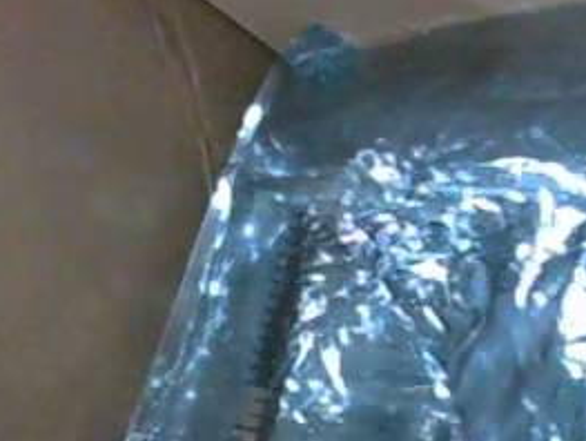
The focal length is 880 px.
Question: Which object, point (558, 63) or point (88, 355), has more distance to the camera?
Answer: point (88, 355)

Question: In this picture, how far from the camera is point (255, 419)?
Answer: around 23.9 cm

Question: I want to know how far point (232, 219) is from the camera.
Answer: around 27.3 cm

Question: camera to point (43, 161) distance pls
Answer: around 25.7 cm

Question: 10 cm — is point (364, 183) closer than that to the camera?
Answer: no

